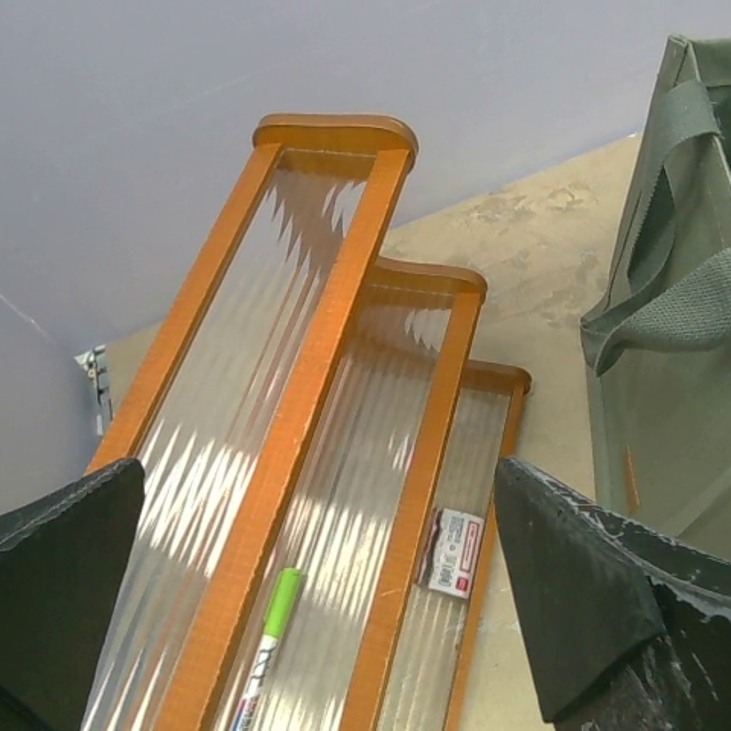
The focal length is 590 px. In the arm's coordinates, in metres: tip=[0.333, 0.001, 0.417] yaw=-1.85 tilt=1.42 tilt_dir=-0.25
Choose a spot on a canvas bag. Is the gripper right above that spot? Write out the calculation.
Canvas bag: at (710, 418)
Spot straight below the gripper: (441, 666)
Error right in the picture ≈ 0.167 m
Error up in the picture ≈ 0.088 m
Picture right, in the arm's axes = (cos(yaw), sin(yaw)) = (cos(-1.85), sin(-1.85)) = (-0.276, -0.961)
Picture up, in the arm's axes = (-sin(yaw), cos(yaw)) = (0.961, -0.276)
Move = error right × picture right + error up × picture up = 0.167 × (-0.276, -0.961) + 0.088 × (0.961, -0.276) = (0.038, -0.185) m
Target = tip + move = (0.333, 0.001) + (0.038, -0.185) = (0.371, -0.184) m
Length of the move = √(0.038² + (-0.185)²) = 0.189 m
Lined up (within 0.02 m)? 0.189 ≥ 0.02, so no
